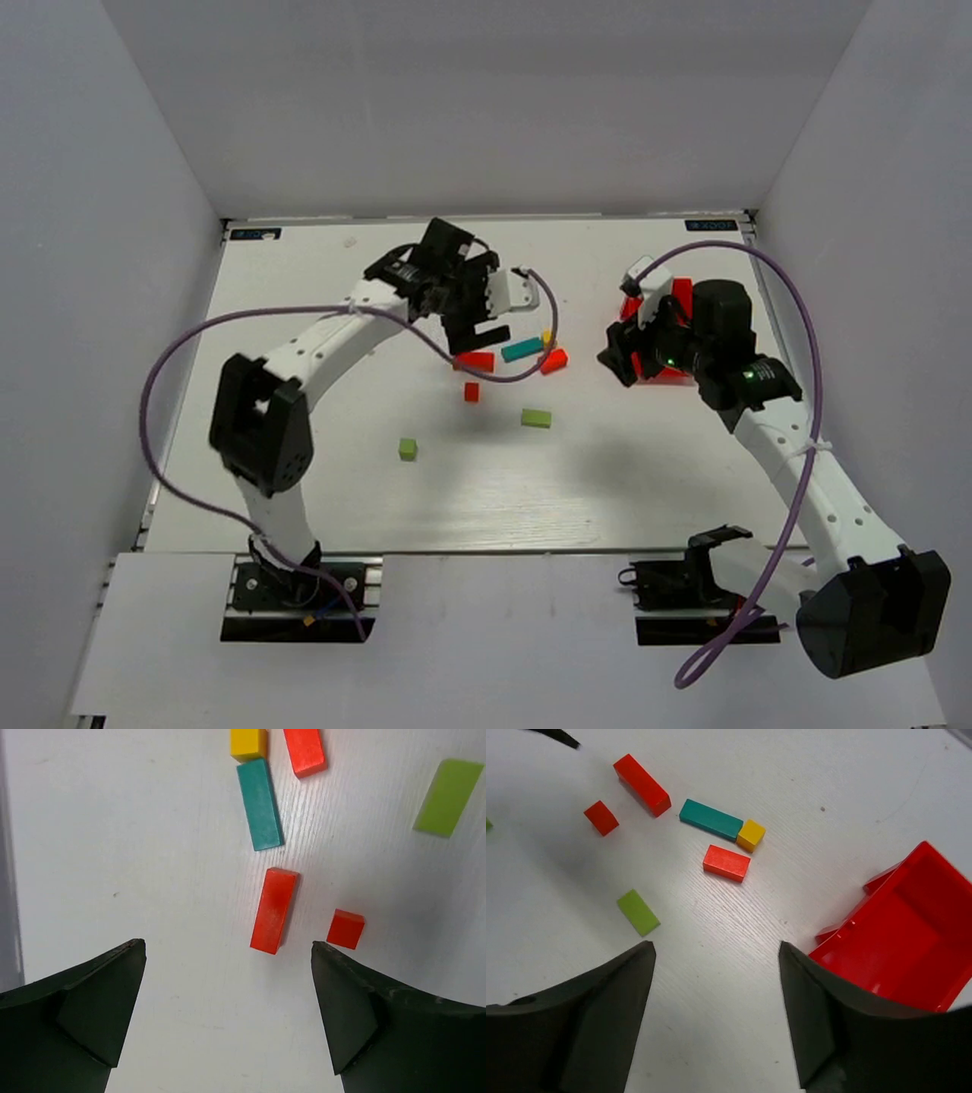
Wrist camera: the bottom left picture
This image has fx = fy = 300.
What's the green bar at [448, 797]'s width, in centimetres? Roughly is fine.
3 cm.

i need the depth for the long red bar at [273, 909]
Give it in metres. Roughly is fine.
0.26 m.

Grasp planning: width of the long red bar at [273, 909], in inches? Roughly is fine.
1 in.

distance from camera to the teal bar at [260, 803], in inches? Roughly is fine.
10 in.

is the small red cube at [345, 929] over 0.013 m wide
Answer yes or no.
Yes.

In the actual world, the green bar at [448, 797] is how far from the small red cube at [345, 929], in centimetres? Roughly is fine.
12 cm.

